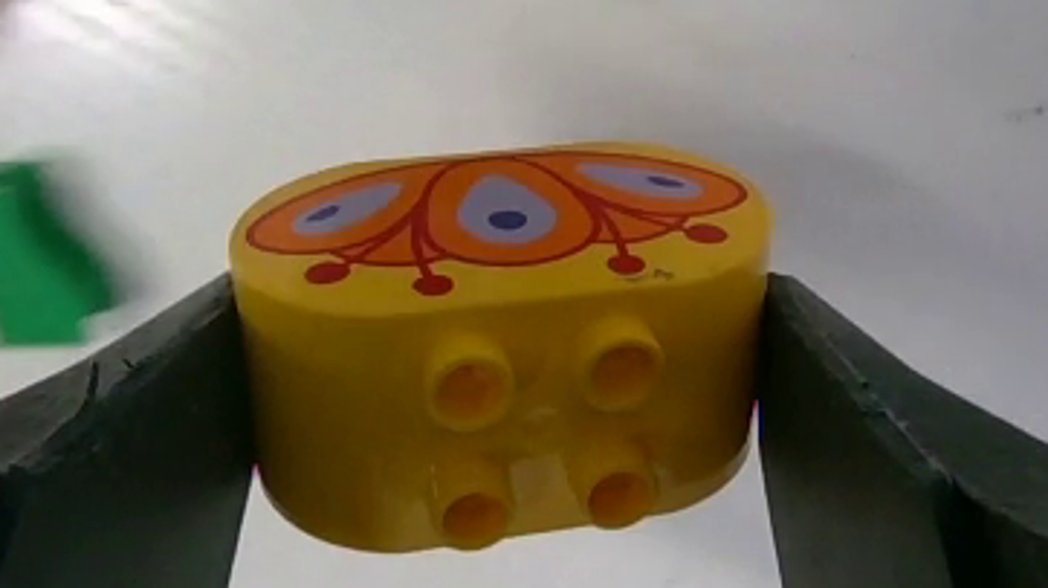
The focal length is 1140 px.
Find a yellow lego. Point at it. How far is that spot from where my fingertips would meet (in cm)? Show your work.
Where the fingertips would meet: at (508, 297), depth ≈ 14.9 cm
Yellow lego: at (505, 343), depth ≈ 11.8 cm
Forward = object depth - fingertip depth = 11.8 - 14.9 = -3.1 cm
Right of the fingertips ≈ 0.1 cm
Down from the fingertips ≈ 0.1 cm
Total distance = √(forward² + right² + down²) = √((-3.1)² + 0.1² + 0.1²) = 3.1 cm
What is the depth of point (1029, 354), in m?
0.219
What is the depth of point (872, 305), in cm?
21.7
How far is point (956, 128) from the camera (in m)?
0.204
